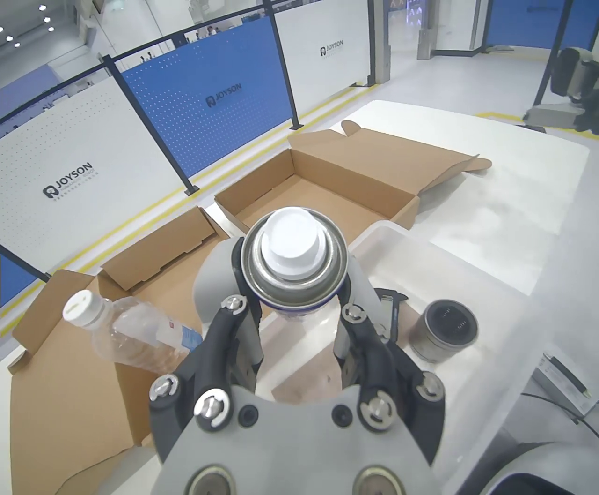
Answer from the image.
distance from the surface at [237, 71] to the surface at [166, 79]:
64.9cm.
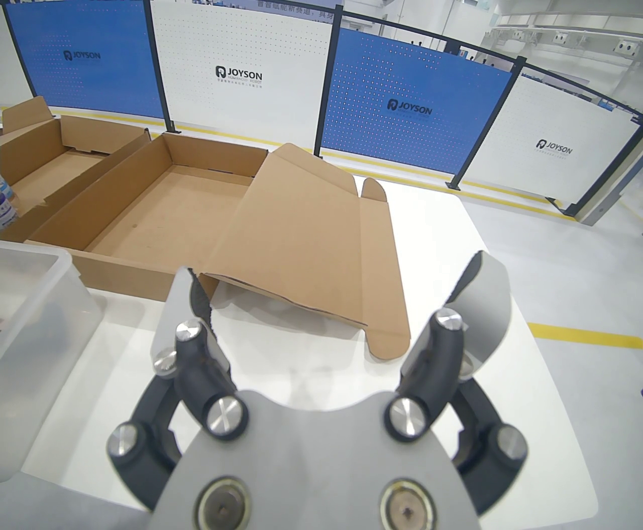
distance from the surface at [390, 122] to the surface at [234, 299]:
235.0cm.
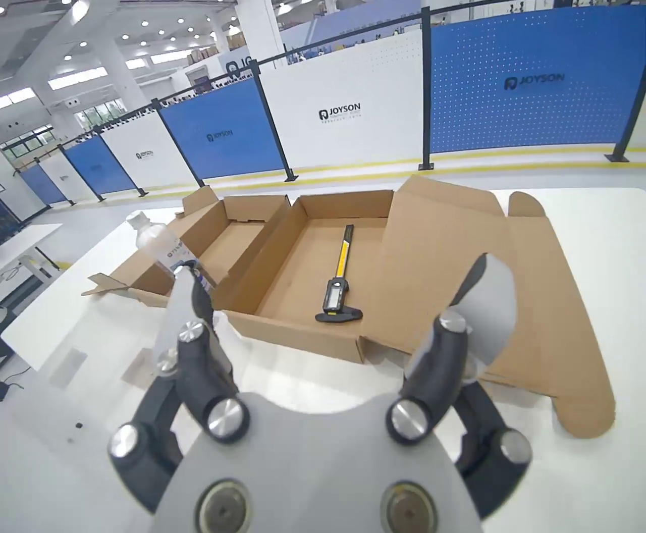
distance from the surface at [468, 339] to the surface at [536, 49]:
242.5cm.
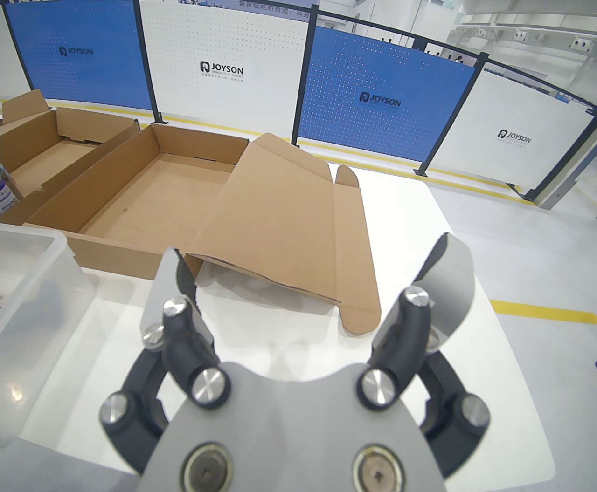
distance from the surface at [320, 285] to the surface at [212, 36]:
247.6cm.
